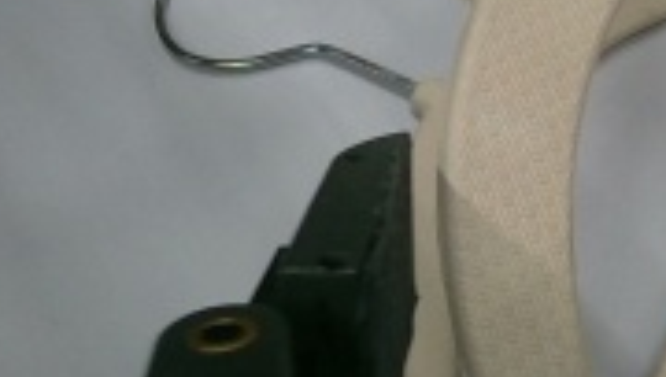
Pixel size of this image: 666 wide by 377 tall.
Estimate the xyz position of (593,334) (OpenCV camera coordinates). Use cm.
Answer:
(4.6, 2.6, 13.7)

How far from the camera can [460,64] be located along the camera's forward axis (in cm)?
9.9

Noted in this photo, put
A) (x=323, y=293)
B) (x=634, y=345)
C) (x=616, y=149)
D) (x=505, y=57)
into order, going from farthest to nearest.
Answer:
(x=616, y=149) → (x=634, y=345) → (x=505, y=57) → (x=323, y=293)

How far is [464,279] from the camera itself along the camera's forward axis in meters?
0.09

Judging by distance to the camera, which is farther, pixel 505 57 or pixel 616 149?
pixel 616 149

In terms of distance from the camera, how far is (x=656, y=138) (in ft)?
0.50

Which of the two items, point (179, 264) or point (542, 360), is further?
point (179, 264)

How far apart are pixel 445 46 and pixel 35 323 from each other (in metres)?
0.10

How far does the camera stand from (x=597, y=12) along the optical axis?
0.10m

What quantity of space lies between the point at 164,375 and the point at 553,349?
1.71 inches

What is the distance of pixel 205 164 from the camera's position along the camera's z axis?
0.580ft

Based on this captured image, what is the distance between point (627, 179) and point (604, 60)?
3.0cm

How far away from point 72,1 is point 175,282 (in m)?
0.09

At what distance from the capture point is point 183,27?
20.0cm

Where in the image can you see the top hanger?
(530,164)

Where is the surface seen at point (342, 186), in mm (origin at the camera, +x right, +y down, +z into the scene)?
(1, 0, 90)

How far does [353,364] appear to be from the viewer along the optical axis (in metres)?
0.07

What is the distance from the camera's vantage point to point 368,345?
73 mm
